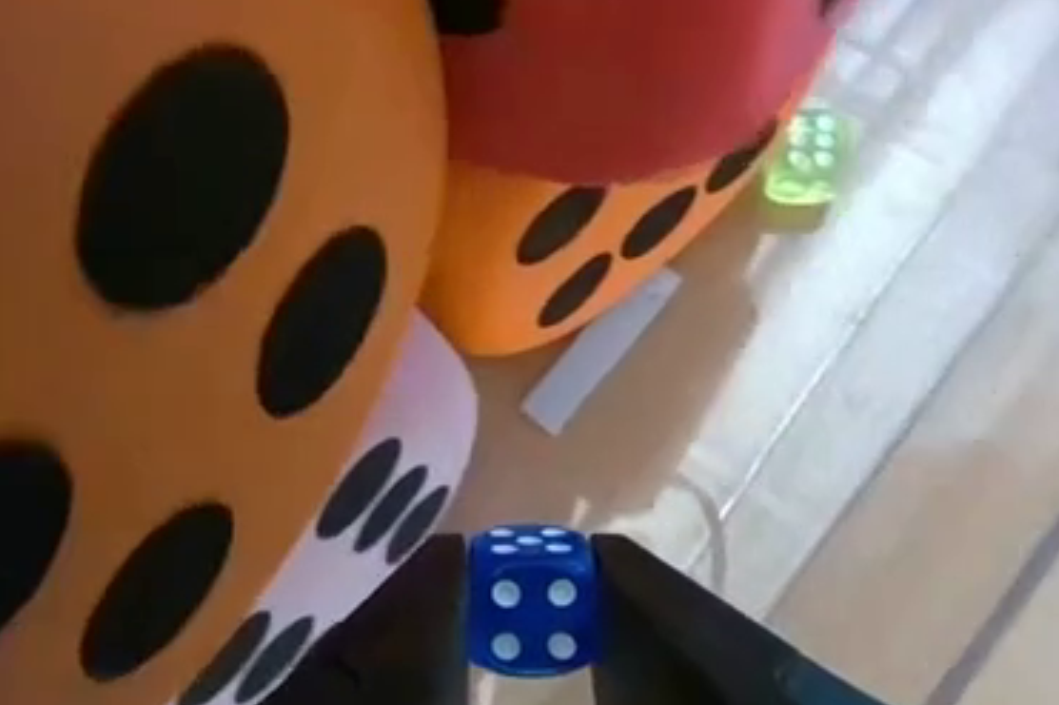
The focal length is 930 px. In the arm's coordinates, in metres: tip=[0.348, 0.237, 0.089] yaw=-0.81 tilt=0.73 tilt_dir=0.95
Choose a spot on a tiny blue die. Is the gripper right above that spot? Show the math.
Tiny blue die: at (529, 600)
Where the gripper would land: (519, 575)
Gap right in the picture ≈ 0.002 m
Gap up in the picture ≈ -0.004 m
Picture right, in the arm's axes = (cos(yaw), sin(yaw)) = (cos(-0.81), sin(-0.81)) = (0.689, -0.724)
Picture up, in the arm's axes = (-sin(yaw), cos(yaw)) = (0.724, 0.689)
Move = gap right × picture right + gap up × picture up = 0.002 × (0.689, -0.724) + (-0.004) × (0.724, 0.689) = (-0.002, -0.004) m
Target = tip + move = (0.348, 0.237) + (-0.002, -0.004) = (0.346, 0.233) m
Length of the move = √((-0.002)² + (-0.004)²) = 0.004 m
Lined up (within 0.02 m)? 0.004 < 0.02, so yes
